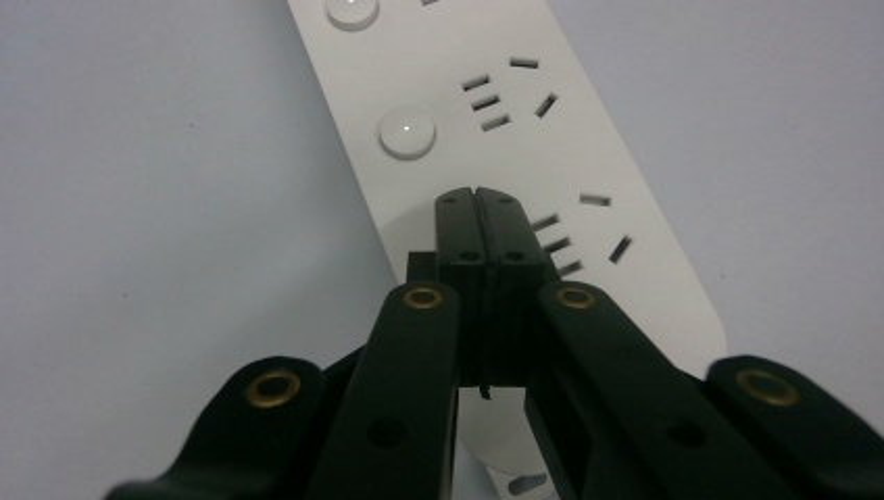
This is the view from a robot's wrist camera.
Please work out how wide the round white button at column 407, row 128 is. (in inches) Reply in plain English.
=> 0.6 inches wide.
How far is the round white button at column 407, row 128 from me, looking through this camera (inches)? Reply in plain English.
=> It's 4.7 inches away.
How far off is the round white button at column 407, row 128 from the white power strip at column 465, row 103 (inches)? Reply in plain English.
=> Roughly 0.7 inches in a straight line.
